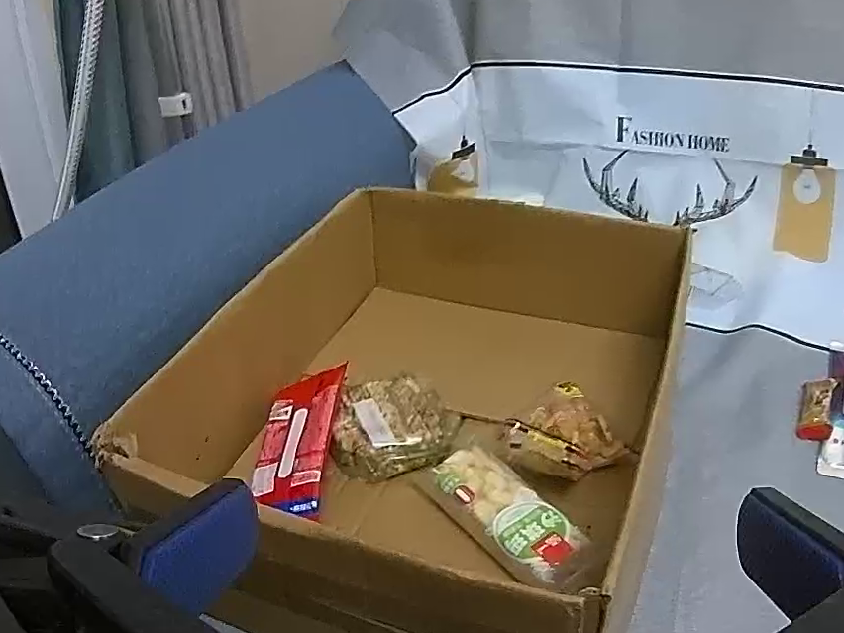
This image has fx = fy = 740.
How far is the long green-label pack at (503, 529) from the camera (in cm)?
42.3
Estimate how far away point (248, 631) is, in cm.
40.5
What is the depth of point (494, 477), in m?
0.436
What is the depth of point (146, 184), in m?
0.558
